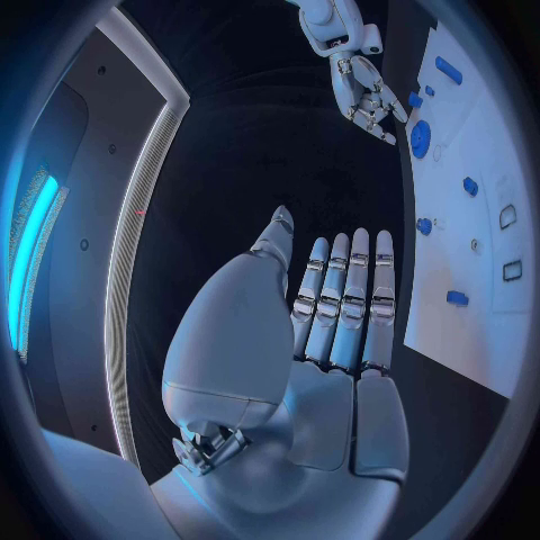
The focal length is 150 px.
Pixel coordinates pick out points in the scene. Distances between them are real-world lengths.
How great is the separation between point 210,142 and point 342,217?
0.86 metres

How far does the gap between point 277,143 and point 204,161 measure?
0.45 m

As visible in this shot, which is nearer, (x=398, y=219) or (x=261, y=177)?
(x=398, y=219)

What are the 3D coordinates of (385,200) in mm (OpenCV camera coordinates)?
(445, -227, 494)

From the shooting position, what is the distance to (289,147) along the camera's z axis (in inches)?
25.11

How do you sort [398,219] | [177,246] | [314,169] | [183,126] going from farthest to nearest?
[183,126] → [177,246] → [314,169] → [398,219]

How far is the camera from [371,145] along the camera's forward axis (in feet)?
1.75

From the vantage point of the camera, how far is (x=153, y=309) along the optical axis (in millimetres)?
750

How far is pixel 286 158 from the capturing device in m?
0.63

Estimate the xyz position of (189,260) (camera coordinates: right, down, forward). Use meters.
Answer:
(-0.421, -0.047, 0.708)

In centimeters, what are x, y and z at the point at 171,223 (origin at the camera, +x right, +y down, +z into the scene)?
(-60.8, -23.3, 78.6)

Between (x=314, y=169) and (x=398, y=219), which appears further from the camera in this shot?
(x=314, y=169)

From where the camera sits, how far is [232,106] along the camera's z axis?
80.5 cm

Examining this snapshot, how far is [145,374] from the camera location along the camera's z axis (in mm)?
714

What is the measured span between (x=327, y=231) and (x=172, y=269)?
784 mm

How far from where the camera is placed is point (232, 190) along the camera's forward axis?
68.9 cm

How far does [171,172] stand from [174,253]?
20.96 inches

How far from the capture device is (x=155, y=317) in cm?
73.7

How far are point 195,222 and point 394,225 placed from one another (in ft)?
2.99

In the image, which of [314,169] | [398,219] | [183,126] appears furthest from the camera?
[183,126]

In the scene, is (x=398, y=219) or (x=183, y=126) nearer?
(x=398, y=219)

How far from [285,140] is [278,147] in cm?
5.1

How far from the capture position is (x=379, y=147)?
52.1cm
